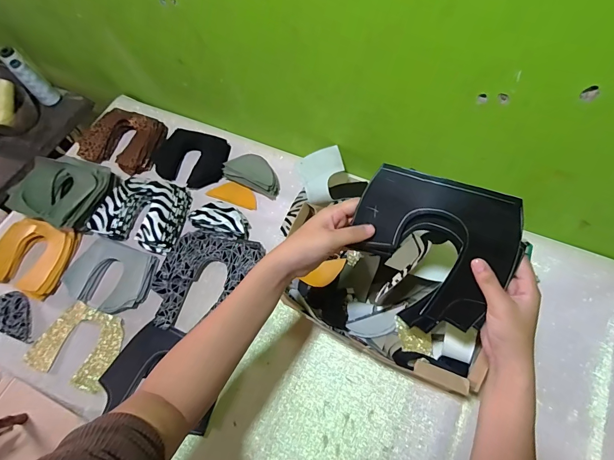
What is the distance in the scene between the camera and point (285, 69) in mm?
584

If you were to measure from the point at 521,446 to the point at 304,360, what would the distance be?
334 millimetres

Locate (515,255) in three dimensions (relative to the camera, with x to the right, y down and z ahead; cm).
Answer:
(21.6, 2.7, 34.3)

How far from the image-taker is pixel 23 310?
26.41 inches

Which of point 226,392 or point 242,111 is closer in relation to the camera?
point 226,392

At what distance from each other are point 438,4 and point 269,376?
57.4cm

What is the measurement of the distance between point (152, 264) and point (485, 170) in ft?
2.014

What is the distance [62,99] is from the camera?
2.974 feet

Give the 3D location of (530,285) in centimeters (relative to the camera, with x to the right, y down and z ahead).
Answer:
(23.0, 5.7, 33.9)

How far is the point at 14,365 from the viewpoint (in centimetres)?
63.5

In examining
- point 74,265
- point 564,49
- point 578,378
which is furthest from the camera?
point 74,265

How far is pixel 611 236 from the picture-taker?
0.537 metres

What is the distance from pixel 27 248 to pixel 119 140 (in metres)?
0.288

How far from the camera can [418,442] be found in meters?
0.505

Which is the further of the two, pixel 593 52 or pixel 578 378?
pixel 578 378

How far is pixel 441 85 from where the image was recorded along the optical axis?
1.500 ft

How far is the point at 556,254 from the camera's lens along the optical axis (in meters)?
0.599

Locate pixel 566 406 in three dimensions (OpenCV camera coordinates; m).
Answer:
(0.393, 0.266, 0.494)

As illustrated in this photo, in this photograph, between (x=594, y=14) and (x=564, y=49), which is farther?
(x=564, y=49)

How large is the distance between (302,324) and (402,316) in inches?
8.61

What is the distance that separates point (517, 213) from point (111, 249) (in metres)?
0.699

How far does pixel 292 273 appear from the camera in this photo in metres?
0.391

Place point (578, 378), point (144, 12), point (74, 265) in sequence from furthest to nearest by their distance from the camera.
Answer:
point (74, 265) > point (144, 12) > point (578, 378)
